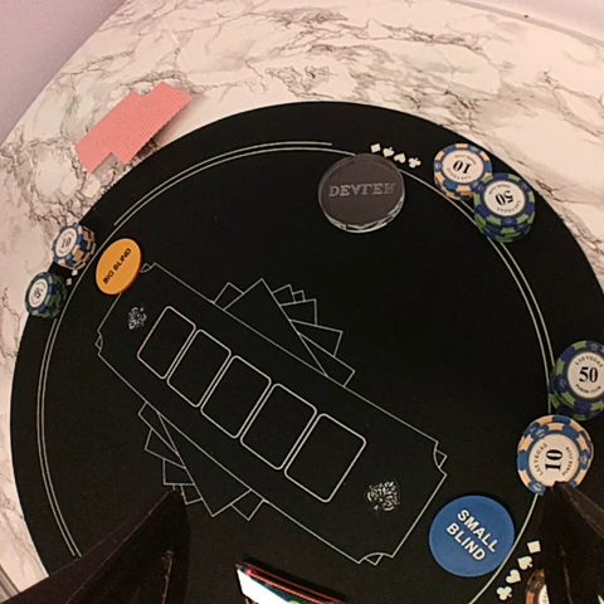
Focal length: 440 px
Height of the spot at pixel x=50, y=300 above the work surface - 2.1 centimeters
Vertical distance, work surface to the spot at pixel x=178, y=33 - 0.0 centimeters
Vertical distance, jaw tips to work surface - 15.5 centimeters
